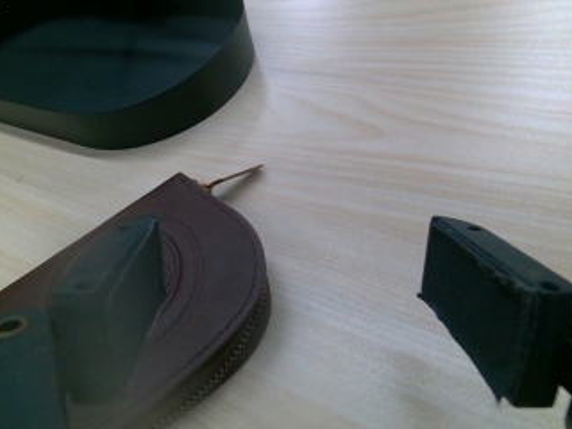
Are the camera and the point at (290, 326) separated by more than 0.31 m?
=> no
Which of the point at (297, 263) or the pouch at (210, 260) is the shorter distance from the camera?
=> The pouch at (210, 260) is in front.
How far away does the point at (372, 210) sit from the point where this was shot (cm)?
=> Roughly 17.9 cm.
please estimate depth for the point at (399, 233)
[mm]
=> About 170 mm.
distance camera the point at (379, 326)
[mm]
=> Roughly 149 mm from the viewpoint.
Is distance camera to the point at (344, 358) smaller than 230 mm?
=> yes
